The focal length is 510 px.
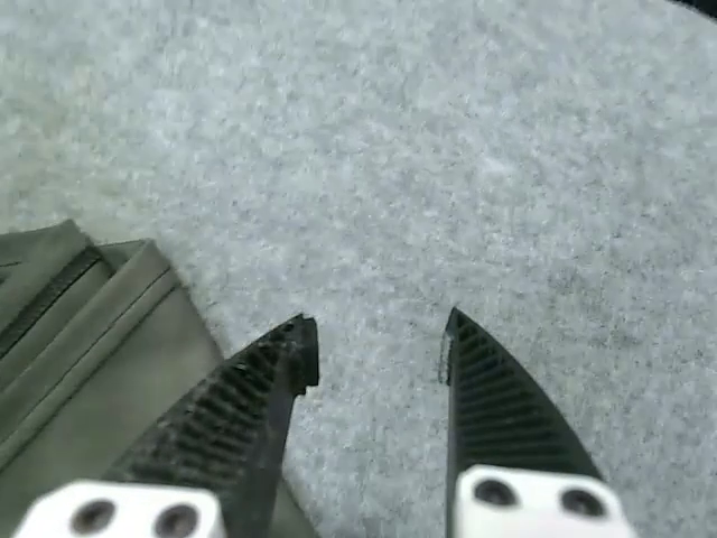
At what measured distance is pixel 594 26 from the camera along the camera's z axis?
0.23 meters

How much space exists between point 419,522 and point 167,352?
0.370 ft

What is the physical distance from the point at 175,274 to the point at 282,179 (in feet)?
0.19

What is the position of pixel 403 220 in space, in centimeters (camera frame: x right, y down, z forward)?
(2.1, -1.7, 21.0)

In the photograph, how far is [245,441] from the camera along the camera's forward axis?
9.1 centimetres

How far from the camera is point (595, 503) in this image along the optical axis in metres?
0.08

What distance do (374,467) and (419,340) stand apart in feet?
0.17

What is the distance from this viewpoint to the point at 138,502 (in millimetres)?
74

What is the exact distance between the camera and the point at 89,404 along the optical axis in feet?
0.62

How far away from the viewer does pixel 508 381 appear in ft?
0.35

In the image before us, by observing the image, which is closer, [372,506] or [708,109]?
[372,506]

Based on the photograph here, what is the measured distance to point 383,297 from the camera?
0.668ft

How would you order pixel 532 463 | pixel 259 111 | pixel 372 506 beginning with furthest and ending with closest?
pixel 259 111
pixel 372 506
pixel 532 463

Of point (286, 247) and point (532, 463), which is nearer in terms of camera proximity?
point (532, 463)

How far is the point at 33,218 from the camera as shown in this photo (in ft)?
0.69

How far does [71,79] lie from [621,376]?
0.850ft

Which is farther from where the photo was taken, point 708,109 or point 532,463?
point 708,109

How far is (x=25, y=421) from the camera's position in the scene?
18.3cm

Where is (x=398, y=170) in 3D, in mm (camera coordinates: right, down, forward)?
(19, -38, 215)

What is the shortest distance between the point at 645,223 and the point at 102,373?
0.738ft

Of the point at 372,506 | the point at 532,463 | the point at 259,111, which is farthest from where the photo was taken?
the point at 259,111

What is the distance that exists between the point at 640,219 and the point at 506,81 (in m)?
0.08

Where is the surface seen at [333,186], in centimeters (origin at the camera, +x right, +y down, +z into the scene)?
(-0.8, -3.1, 21.3)
